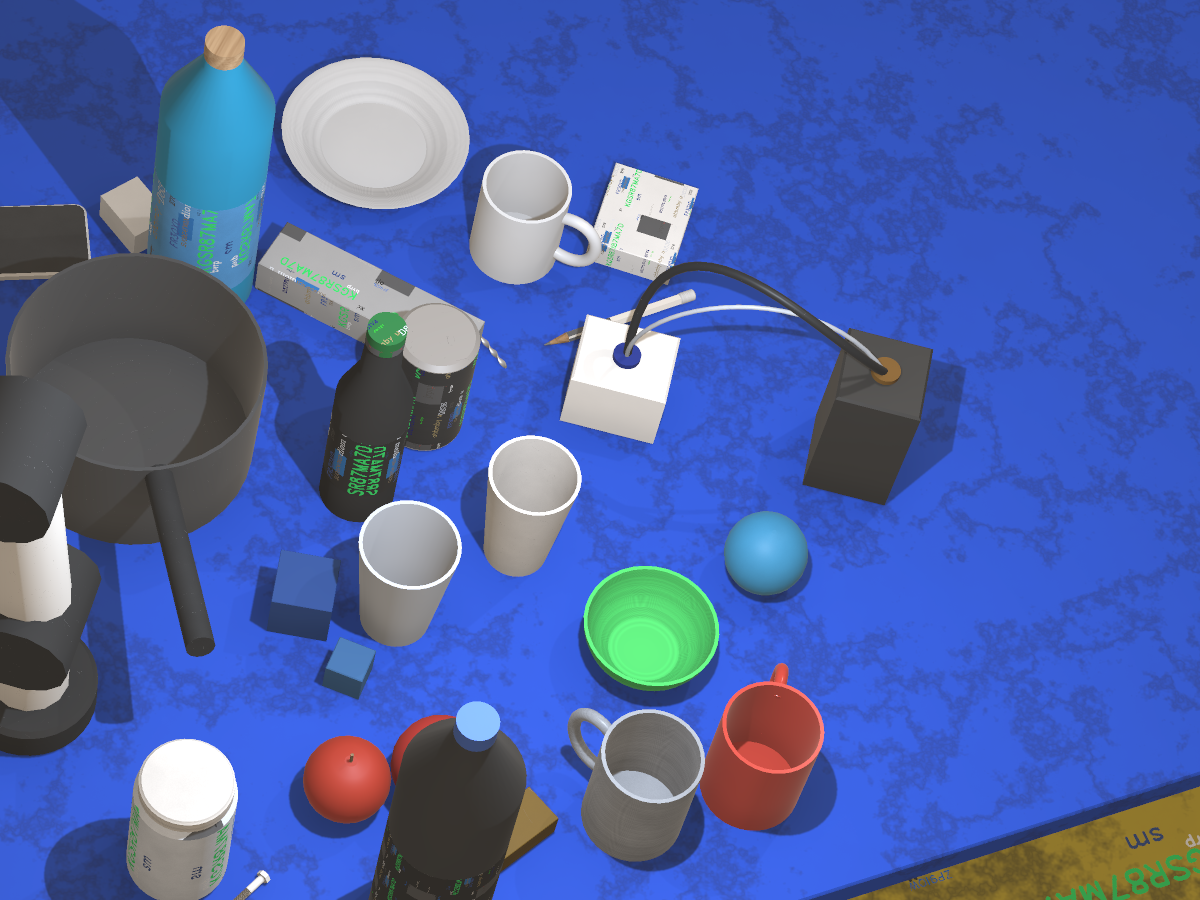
- Has the can near <438, 372> got more than 1.3m of space between it and the camera? Reply YES or NO.
= YES
- Which one is more in the foreground, the plate near <375, 133> or the jar near <181, 820>?
= jar
- quick q: the mug near <638, 781> under 6m from the cam? Reply YES or NO.
= YES
- Can you tell if point <1079, 11> is more than 7m away from the camera? Reply YES or NO.
= NO
- Is point <845, 363> more than 2m from where the picture was taken? Reply YES or NO.
= YES
- Work out how far the plate near <375, 133> is from point <845, 363>. (in meters) Just the number.
= 0.48
- What distance is point <676, 183> from the camera at (meters)? Just the number.
= 3.07
- The jar near <181, 820> to point <91, 10>, how far (meters)? Just the number.
= 0.84
